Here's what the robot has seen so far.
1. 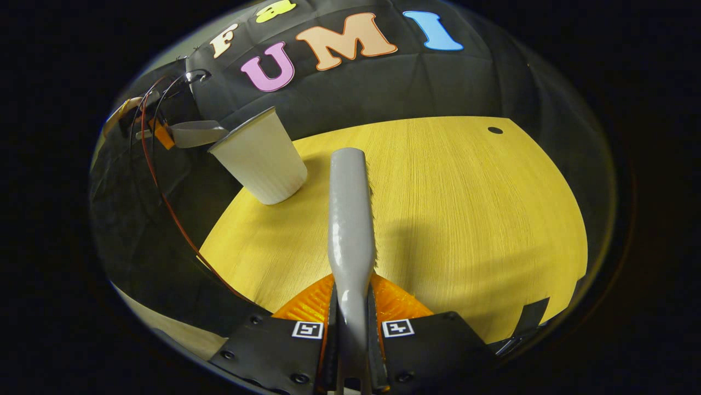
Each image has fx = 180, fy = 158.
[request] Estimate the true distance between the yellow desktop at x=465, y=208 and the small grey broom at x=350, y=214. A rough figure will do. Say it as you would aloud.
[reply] Twenty centimetres.
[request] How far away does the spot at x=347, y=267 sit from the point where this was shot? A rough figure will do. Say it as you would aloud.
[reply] Ten centimetres.
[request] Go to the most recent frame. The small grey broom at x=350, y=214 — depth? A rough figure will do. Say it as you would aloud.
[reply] Twelve centimetres.
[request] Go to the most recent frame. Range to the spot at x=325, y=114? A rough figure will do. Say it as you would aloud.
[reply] Fifty-eight centimetres.
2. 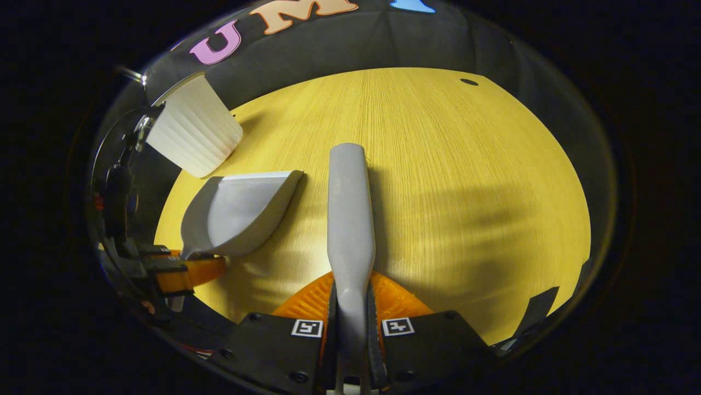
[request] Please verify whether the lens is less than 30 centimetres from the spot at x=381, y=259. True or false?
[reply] True.
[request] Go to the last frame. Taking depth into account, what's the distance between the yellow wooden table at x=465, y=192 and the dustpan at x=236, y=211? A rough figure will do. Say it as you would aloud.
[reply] Twenty-six centimetres.
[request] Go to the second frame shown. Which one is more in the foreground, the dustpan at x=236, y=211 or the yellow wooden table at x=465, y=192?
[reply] The yellow wooden table.
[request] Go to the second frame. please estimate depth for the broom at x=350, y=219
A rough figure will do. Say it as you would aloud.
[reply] Twelve centimetres.
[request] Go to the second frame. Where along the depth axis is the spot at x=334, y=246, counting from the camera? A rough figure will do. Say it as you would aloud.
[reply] Eleven centimetres.
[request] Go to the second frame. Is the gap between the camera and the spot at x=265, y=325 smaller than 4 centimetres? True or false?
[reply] False.
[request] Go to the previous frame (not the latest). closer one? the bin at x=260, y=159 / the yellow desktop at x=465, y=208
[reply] The yellow desktop.
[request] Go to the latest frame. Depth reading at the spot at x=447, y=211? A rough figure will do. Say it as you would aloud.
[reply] Fifteen centimetres.
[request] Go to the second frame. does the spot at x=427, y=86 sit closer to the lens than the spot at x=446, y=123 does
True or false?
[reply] False.
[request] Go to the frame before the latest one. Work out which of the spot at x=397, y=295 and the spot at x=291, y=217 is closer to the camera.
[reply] The spot at x=397, y=295.
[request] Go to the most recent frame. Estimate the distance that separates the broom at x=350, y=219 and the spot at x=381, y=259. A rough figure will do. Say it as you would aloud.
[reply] Six centimetres.
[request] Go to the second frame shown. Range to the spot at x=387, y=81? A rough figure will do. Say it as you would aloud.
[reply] Twenty-seven centimetres.
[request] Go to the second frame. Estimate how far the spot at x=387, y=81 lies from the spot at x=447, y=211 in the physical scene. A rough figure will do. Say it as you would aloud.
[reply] Thirty-three centimetres.
